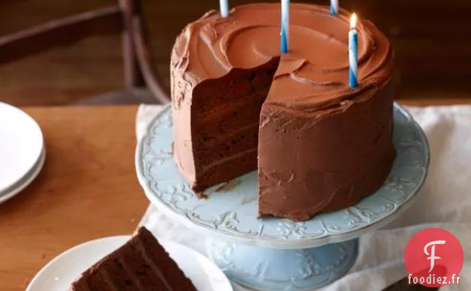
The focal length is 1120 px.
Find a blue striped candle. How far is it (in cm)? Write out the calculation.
Pixel: (353, 53)
Edges: (353, 13), (353, 87)
Apparent size = 87 − 13 = 74 px
True size ≈ 6.5 cm
Distance from the camera = focal length × true size / apparent size = 1120 × 6.5 / 74 = 98.4 cm
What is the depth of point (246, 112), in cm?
108.6
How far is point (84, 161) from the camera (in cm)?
120.3
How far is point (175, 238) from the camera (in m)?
1.108
